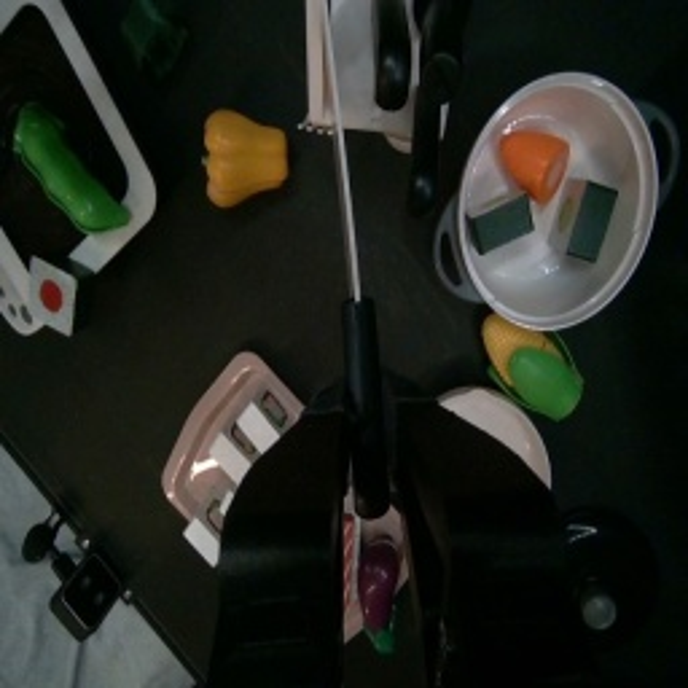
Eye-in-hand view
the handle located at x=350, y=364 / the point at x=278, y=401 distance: 24.4 cm
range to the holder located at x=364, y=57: 20.3 cm
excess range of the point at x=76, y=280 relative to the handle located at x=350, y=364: 18.6 cm
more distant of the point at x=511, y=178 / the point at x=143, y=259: The point at x=143, y=259
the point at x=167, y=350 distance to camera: 37.3 cm
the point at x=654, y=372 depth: 32.8 cm
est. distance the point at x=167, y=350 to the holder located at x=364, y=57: 26.2 cm
